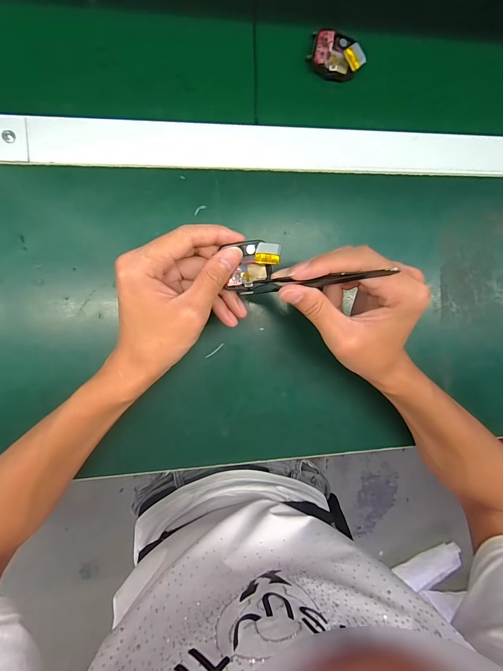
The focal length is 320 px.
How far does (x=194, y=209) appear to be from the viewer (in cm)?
31.0

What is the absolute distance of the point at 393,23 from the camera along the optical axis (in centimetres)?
112.0

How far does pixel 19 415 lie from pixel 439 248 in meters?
0.463

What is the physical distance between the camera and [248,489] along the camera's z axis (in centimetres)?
46.6

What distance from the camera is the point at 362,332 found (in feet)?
0.778

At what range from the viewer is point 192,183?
30.7 centimetres

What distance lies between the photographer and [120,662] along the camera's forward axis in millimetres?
220

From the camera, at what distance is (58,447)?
9.95 inches

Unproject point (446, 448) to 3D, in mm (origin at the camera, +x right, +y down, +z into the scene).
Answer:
(192, 111, 315)

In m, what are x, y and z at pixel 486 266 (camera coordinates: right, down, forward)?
(0.264, -0.078, 0.360)

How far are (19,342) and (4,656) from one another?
0.225 meters

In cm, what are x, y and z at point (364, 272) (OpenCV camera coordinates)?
(7.6, -4.3, 21.7)

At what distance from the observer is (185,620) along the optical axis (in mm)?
275

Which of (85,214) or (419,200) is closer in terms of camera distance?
(85,214)

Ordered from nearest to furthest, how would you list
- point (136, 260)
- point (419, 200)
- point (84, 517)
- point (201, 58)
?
point (136, 260) < point (201, 58) < point (419, 200) < point (84, 517)

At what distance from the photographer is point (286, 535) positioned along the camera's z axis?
15.40 inches

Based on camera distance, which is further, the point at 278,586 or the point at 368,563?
the point at 368,563

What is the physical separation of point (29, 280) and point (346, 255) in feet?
0.917

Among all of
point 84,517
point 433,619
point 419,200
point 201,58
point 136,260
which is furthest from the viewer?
point 84,517

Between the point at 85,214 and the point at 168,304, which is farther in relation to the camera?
the point at 85,214

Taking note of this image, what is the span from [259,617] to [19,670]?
15.1 cm

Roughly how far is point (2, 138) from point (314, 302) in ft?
1.004

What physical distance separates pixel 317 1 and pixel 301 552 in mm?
1707
